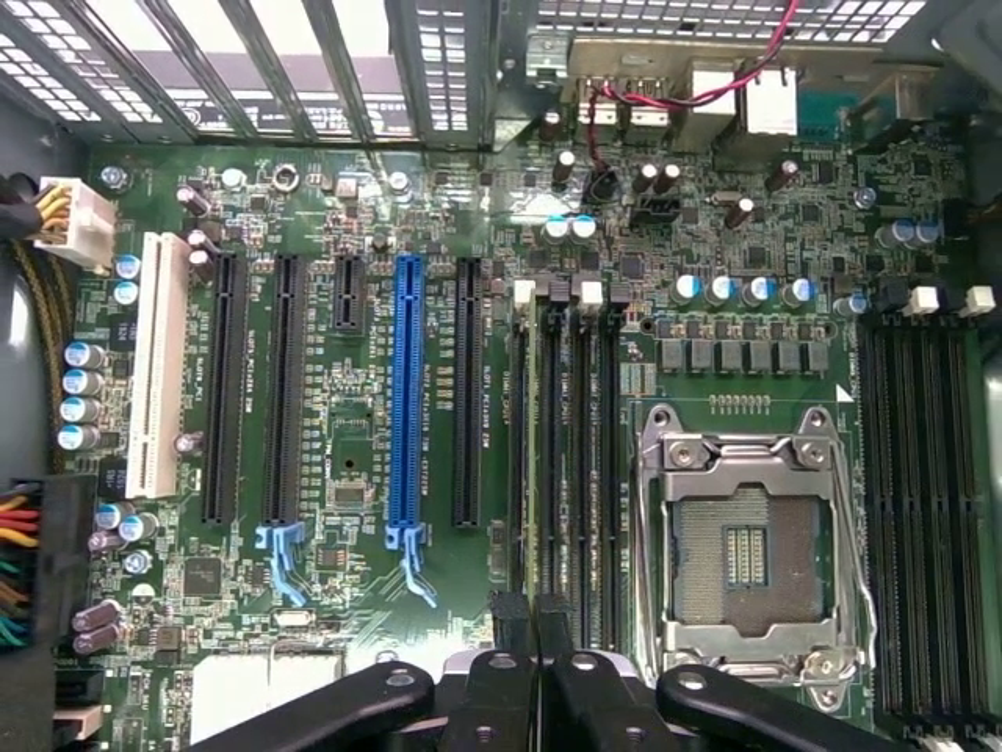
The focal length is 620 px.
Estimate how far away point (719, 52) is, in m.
0.194
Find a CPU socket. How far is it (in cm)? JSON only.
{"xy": [750, 550], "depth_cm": 20.9}
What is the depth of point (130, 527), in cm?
19.7
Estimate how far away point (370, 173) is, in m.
0.221
